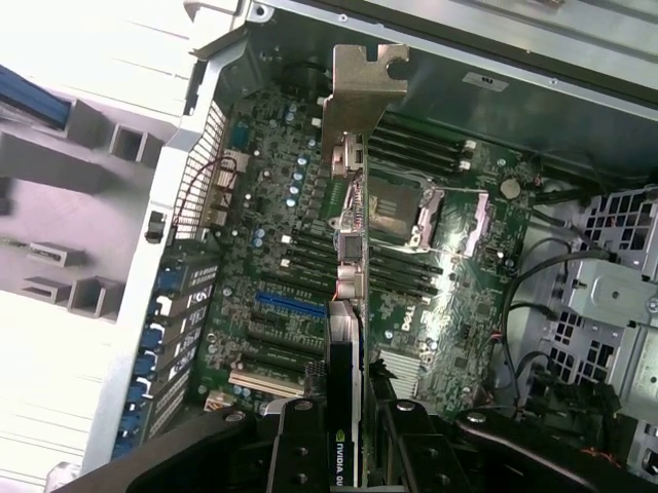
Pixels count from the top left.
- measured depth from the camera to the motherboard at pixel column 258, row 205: 15.5 in
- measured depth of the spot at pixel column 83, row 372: 16.4 in
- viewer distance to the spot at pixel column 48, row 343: 16.3 in
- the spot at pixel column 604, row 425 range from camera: 12.8 in
